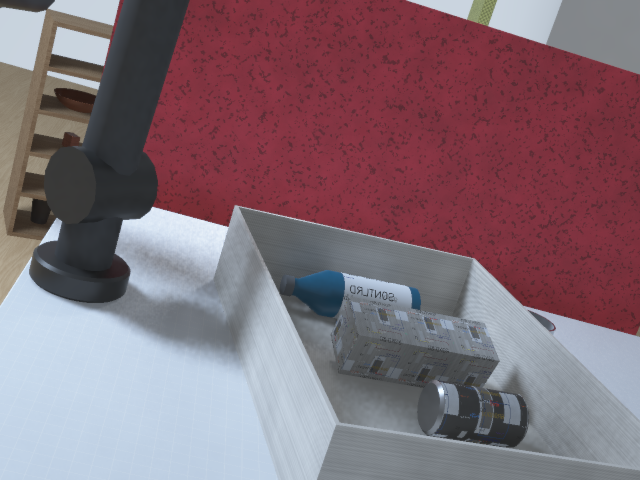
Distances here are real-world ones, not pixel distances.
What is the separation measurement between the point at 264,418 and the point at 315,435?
0.550 feet

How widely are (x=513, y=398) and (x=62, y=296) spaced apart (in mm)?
574

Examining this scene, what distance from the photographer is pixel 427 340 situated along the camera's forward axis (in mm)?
1218

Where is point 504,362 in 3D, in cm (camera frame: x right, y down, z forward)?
(26.3, 17.5, 133.6)

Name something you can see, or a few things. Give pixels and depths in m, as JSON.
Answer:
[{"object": "bottle", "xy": [337, 288], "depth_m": 1.353}]

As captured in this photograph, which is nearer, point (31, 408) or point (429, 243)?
point (31, 408)

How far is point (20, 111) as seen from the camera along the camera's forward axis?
456.9 cm

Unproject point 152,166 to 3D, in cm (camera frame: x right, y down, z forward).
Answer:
(-21.7, -9.5, 121.4)

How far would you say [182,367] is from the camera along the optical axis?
3.620 ft

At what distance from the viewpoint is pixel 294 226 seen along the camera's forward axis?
139.6 centimetres

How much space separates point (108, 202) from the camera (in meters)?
1.154

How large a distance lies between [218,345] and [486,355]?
1.158ft

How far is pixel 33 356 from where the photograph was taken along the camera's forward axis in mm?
1022

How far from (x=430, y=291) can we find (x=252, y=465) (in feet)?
2.007

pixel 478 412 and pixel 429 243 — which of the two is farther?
pixel 429 243

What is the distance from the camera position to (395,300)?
1382mm

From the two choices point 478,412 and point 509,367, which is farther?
point 509,367

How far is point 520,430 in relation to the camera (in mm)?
1124
